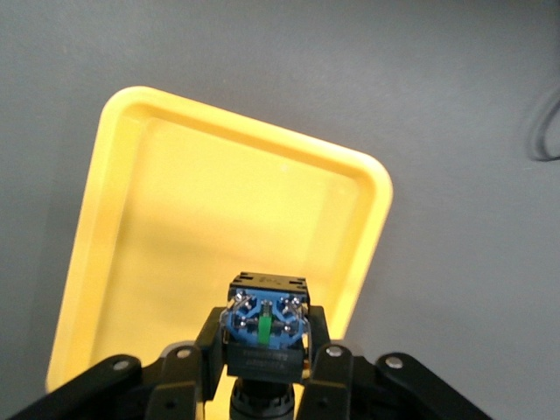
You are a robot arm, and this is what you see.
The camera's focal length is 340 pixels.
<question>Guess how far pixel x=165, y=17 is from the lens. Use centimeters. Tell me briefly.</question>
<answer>It's 30.4 cm away.</answer>
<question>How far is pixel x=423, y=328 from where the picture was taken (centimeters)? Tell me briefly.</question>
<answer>Looks like 34.4 cm.</answer>
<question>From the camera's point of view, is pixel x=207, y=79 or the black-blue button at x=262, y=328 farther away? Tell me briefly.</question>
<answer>Pixel x=207, y=79 is further away.</answer>
